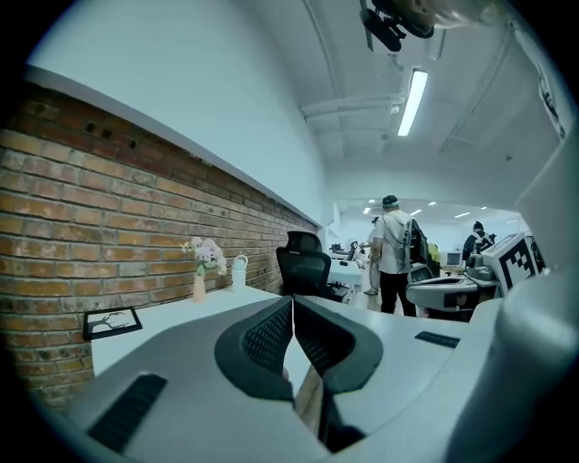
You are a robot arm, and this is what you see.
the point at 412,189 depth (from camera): 228.3 cm
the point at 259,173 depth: 81.5 cm
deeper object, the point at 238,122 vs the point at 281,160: the point at 281,160
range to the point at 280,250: 115.7 cm
